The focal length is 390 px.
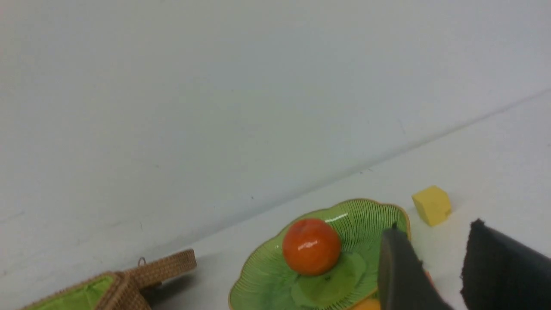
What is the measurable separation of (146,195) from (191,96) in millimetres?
253

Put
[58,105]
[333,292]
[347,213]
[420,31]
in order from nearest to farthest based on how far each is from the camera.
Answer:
1. [333,292]
2. [347,213]
3. [420,31]
4. [58,105]

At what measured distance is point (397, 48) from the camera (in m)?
0.72

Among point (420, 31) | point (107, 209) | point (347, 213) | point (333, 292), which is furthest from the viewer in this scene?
point (107, 209)

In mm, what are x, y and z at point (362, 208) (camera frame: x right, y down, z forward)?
(114, 68, 568)

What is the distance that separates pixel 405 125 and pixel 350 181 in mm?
158

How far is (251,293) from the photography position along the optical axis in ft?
1.74

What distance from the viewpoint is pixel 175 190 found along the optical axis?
0.85 metres

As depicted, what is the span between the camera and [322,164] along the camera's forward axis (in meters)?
0.81

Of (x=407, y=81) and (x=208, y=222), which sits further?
(x=208, y=222)

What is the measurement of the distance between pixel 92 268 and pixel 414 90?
0.83 meters

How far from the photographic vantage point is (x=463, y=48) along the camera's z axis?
2.363 ft

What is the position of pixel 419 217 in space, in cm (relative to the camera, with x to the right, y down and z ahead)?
(18.8, 7.7, 54.4)

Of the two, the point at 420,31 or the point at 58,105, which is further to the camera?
the point at 58,105

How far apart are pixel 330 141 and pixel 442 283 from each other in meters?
0.42

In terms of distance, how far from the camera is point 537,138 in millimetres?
584

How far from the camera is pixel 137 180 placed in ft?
2.79

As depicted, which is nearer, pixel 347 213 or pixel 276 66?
pixel 347 213

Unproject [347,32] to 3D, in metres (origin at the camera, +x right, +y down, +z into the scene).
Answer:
(0.116, -0.236, 0.716)

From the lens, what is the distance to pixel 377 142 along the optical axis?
792mm

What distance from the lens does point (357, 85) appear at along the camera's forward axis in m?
0.75

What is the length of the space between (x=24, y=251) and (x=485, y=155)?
1.00 metres

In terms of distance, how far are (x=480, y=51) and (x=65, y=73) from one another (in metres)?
0.79
